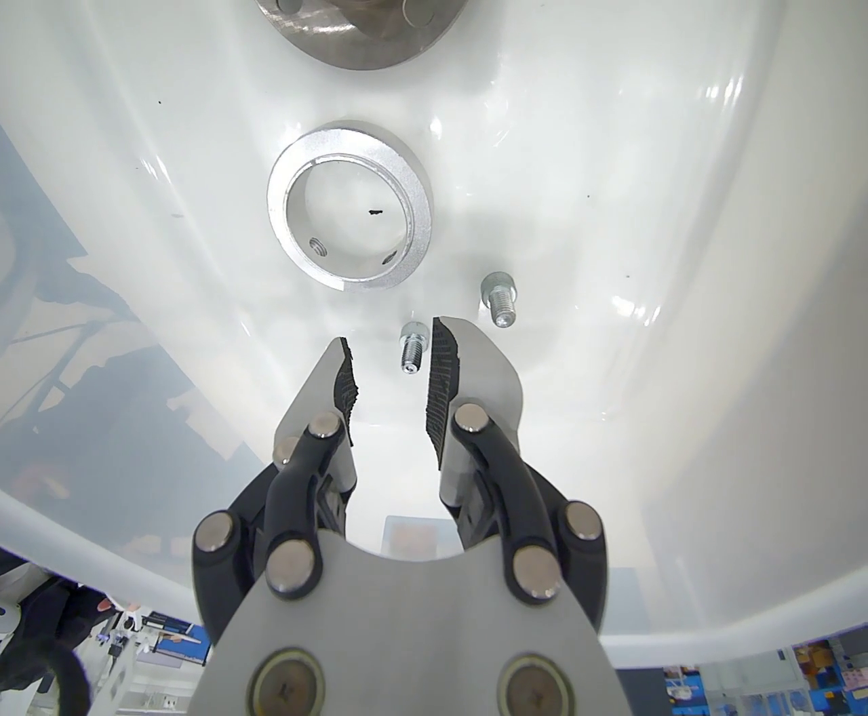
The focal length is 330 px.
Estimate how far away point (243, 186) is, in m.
0.10
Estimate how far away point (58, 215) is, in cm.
11.9
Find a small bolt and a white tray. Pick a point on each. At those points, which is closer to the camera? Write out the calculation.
Small bolt: at (411, 348), depth ~ 13.1 cm
White tray: at (677, 203), depth ~ 9.2 cm
Compare the depths: 9.2 < 13.1
Answer: white tray
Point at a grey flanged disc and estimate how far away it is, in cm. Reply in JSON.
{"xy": [358, 26], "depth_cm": 6.8}
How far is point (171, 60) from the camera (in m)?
0.08
